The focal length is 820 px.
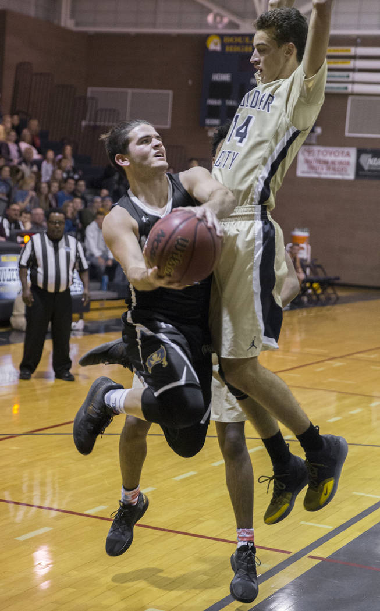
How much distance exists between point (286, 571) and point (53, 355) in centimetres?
468

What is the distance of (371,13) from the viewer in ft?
62.5

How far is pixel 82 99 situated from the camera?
20578 mm

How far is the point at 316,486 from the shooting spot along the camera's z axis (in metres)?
3.61

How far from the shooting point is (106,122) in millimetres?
20969

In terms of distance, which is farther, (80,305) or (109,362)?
(80,305)

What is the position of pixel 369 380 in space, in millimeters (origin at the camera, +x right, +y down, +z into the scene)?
(1927, 801, 8734)

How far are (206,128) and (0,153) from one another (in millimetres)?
7330

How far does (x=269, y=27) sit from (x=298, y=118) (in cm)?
38

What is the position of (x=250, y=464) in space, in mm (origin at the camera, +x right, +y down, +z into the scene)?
(270, 708, 3637)

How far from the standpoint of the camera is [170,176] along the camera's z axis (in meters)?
3.53

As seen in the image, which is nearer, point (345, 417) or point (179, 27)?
point (345, 417)

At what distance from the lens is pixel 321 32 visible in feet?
9.64

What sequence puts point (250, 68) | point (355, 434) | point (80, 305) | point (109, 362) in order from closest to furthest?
point (109, 362)
point (355, 434)
point (80, 305)
point (250, 68)

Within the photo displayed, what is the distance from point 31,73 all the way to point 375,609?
1769 centimetres

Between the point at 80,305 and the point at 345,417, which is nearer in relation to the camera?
the point at 345,417

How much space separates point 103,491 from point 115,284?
938 centimetres

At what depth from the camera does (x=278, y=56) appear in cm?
335

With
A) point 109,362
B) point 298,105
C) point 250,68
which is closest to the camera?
point 298,105

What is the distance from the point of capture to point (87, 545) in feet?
13.2

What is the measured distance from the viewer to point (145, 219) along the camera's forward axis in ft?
10.8

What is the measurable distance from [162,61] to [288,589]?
1913 cm

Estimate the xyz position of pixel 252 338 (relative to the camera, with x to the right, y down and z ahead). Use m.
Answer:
(0.25, 0.14, 3.29)
